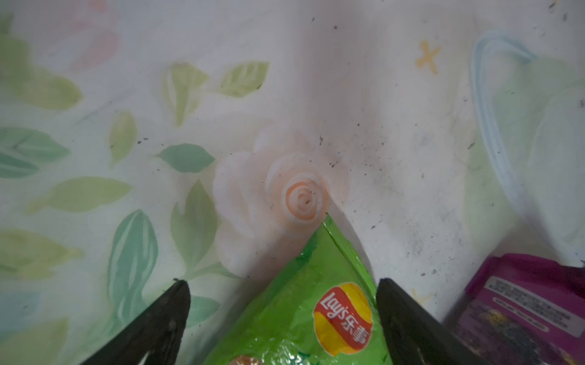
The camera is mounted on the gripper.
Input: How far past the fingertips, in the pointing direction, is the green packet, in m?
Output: About 0.007 m, forward only.
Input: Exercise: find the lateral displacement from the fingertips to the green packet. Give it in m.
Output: It comes to 0.016 m to the right.
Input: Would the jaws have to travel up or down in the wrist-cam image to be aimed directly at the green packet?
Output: Looks like down.
